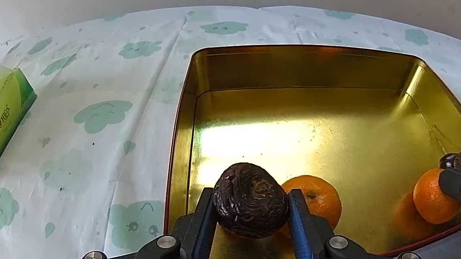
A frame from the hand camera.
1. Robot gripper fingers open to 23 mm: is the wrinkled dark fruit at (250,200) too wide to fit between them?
yes
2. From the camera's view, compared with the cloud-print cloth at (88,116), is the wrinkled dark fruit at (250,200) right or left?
right
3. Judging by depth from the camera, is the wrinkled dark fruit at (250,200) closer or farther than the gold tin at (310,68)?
closer
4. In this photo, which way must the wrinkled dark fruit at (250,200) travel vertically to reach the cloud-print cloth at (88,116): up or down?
up
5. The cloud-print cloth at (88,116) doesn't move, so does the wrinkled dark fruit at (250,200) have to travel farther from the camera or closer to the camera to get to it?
farther
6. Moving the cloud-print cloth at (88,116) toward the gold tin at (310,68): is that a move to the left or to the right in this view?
right
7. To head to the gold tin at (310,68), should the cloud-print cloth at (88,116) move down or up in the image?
up
